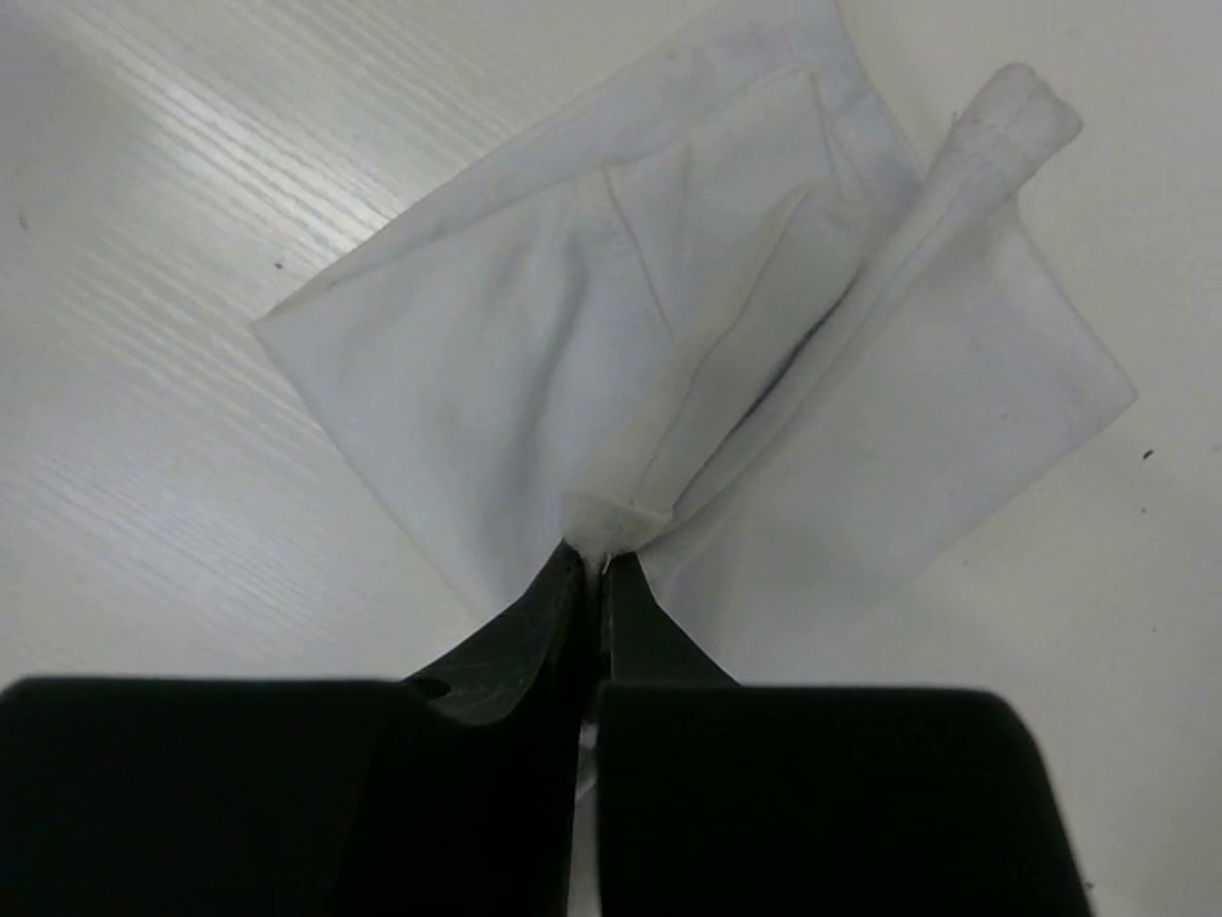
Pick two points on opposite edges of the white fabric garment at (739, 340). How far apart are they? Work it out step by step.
Real size: about 23.5 cm
Edges: (439, 566), (1059, 101)
Apparent size = sqrt((1059 - 439)^2 + (566 - 101)^2) = 775 px
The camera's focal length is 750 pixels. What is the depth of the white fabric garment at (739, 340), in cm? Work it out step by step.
Distance from the camera = focal length * real size / apparent size = 750 * 23.5 / 775 = 22.7 cm
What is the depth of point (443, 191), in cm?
20.6
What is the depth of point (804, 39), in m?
0.21
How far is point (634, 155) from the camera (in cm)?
20.8
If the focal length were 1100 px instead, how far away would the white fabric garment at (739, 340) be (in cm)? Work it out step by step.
Distance from the camera = focal length * real size / apparent size = 1100 * 23.5 / 775 = 33.4 cm
